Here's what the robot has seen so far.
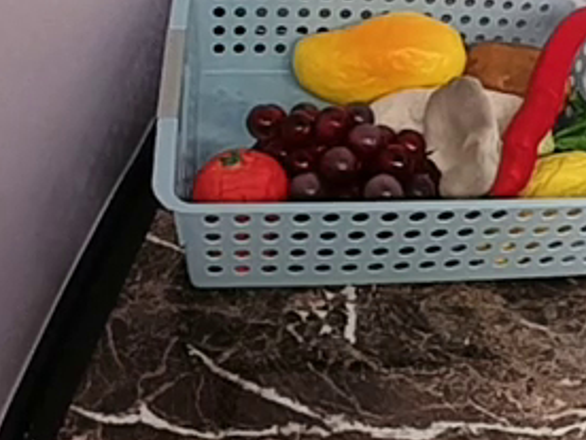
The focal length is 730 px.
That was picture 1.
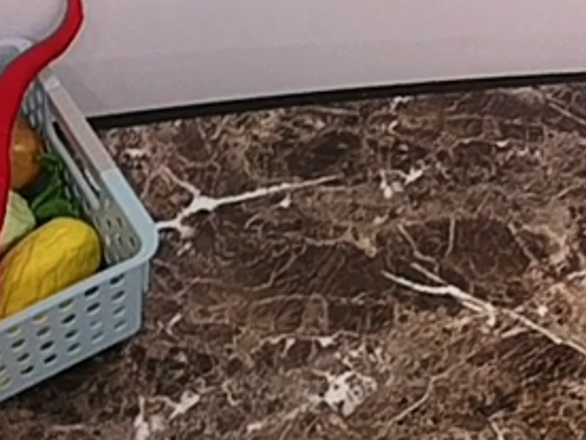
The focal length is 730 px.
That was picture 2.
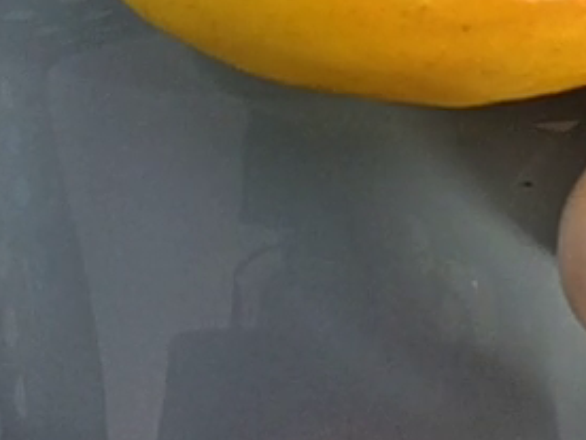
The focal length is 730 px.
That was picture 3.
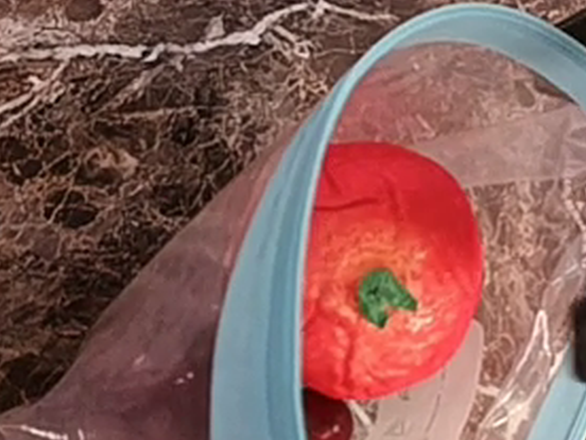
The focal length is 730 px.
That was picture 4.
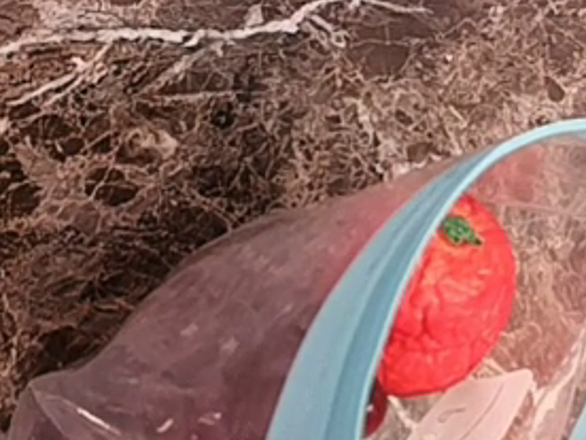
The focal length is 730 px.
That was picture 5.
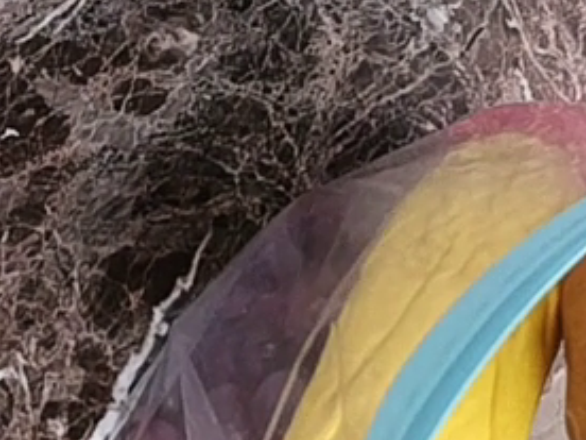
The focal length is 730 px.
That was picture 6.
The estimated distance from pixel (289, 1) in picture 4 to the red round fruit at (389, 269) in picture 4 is eight inches.
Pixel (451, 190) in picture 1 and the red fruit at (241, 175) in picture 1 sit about five inches from each other.
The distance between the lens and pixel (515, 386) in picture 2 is seventeen inches.
